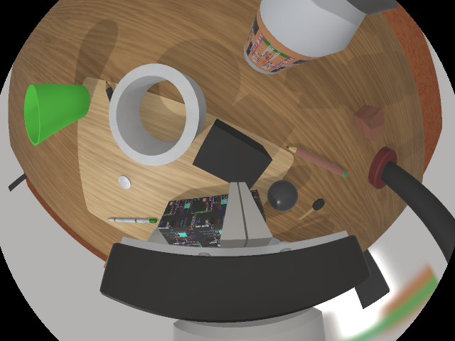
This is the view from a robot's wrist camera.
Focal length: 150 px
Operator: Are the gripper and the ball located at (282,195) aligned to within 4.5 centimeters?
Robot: No.
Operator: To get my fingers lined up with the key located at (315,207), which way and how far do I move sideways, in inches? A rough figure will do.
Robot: 6 inches to the right.
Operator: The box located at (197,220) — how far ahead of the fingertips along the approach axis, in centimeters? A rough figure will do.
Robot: 3 centimeters.
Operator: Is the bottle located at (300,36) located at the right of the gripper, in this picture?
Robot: Yes.
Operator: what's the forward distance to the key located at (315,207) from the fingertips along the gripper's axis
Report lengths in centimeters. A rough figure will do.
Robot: 6 centimeters.
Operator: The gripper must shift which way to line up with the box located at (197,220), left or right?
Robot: Left.
